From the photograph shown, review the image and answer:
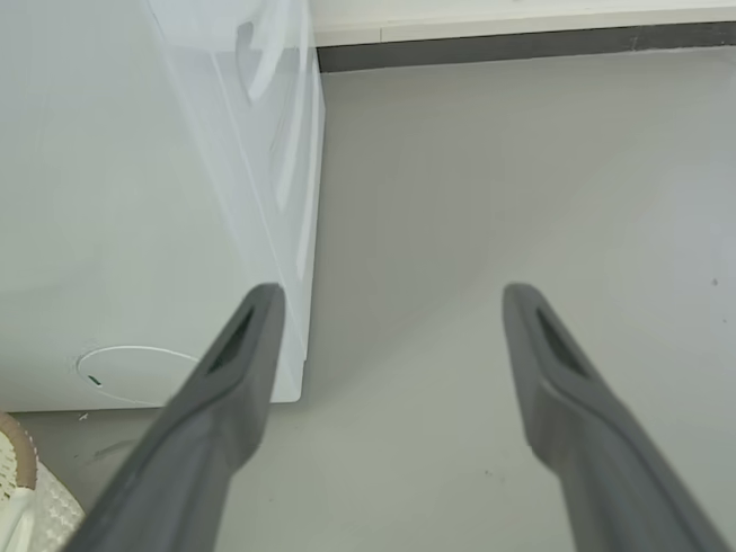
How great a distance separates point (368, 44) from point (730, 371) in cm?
68.1

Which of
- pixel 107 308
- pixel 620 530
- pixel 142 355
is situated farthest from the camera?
pixel 142 355

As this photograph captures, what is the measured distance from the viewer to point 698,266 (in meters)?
0.603

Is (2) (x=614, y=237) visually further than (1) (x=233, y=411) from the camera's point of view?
Yes

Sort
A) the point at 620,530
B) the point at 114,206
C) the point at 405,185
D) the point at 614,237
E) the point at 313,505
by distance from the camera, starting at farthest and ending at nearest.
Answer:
the point at 405,185
the point at 614,237
the point at 313,505
the point at 114,206
the point at 620,530

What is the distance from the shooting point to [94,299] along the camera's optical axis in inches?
14.65

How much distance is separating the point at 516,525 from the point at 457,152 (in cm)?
48.1

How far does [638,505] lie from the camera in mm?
67

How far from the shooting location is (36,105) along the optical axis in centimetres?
25.2

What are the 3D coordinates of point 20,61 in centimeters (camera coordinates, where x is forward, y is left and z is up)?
(23.5, 14.8, 9.2)

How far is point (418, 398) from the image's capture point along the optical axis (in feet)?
1.753

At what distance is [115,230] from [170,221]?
34mm

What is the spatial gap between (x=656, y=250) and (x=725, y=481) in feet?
0.860

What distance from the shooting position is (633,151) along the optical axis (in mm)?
726

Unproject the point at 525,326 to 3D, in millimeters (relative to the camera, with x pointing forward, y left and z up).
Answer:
(98, -28, -9)

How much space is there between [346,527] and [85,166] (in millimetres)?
348

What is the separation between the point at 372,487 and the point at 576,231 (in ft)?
1.241

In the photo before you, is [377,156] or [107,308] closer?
[107,308]

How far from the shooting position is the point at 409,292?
613 mm

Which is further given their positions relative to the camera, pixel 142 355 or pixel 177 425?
pixel 142 355

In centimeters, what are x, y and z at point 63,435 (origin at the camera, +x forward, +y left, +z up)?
(53.2, 29.1, -15.2)

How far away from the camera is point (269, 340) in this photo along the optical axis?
99mm

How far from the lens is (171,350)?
0.428 metres
